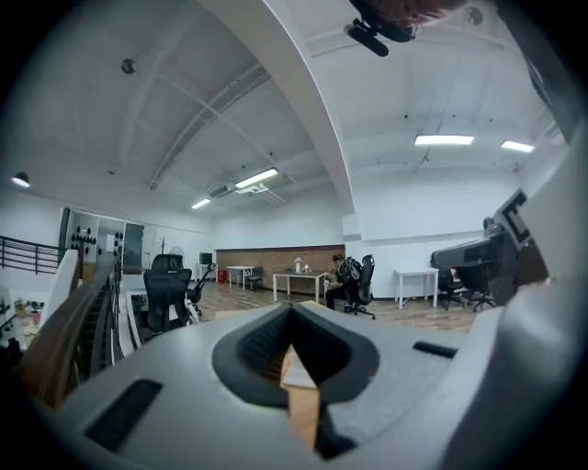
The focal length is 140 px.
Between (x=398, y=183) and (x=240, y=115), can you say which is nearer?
(x=240, y=115)

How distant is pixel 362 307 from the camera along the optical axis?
93.97 inches

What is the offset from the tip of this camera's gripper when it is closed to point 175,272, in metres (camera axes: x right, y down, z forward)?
(-1.138, 0.306, 0.961)

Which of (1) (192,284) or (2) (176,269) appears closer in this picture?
(2) (176,269)

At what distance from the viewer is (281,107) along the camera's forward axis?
5.543 ft

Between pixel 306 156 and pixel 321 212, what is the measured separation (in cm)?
149.7

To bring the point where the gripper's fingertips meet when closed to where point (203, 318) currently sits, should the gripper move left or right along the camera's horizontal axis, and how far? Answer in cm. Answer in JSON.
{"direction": "left", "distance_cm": 159.0}

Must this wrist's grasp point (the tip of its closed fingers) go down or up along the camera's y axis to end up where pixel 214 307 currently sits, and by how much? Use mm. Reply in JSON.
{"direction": "down", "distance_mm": 1492}

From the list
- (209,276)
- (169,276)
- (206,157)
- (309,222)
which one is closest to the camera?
(169,276)

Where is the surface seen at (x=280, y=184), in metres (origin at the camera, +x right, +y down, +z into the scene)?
(-0.368, -1.427, 3.801)

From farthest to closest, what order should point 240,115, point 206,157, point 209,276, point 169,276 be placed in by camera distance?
point 209,276, point 206,157, point 240,115, point 169,276

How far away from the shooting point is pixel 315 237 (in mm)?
3704

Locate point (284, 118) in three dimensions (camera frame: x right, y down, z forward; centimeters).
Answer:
(-15.3, -193.0, 189.7)

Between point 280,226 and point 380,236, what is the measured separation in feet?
8.999

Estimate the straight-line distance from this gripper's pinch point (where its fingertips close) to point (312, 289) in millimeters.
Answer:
3780

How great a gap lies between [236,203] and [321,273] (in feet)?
12.406

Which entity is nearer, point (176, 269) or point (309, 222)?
point (176, 269)

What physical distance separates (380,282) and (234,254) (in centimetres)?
472.4

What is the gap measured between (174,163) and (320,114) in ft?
11.307

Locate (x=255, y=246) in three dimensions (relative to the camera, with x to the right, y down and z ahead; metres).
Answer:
(-1.257, 0.388, 4.507)

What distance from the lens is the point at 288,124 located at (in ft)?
6.570

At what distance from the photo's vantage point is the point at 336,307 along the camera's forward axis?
8.334 feet

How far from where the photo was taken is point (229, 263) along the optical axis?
4995mm

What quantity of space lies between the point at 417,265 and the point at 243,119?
4554 millimetres

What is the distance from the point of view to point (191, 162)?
2.693 metres

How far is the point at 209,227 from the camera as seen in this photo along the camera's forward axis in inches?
206.92

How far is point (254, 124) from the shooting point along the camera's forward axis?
77.46 inches
